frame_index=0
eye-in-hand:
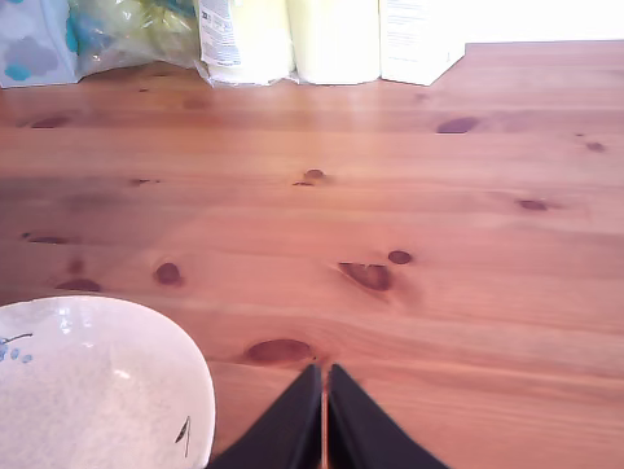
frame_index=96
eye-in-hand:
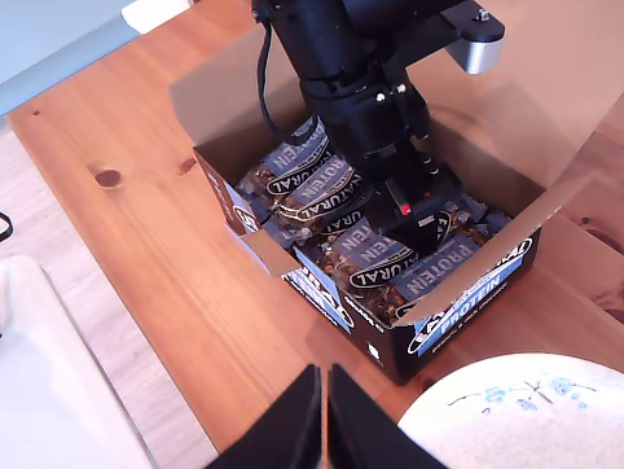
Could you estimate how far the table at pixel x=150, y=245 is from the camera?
Its depth is about 54.3 cm.
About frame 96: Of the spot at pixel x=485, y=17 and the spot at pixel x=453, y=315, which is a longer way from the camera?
The spot at pixel x=453, y=315 is further.
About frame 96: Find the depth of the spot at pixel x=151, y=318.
Close to 49.2 cm.
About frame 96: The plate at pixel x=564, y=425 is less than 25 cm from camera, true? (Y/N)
N
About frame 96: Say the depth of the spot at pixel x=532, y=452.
Its depth is about 35.6 cm.
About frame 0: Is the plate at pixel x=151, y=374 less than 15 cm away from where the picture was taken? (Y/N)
N
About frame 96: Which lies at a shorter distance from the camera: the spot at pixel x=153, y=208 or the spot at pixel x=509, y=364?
Should be the spot at pixel x=509, y=364.
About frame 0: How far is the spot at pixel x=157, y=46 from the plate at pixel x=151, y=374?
Roughly 50.0 cm.
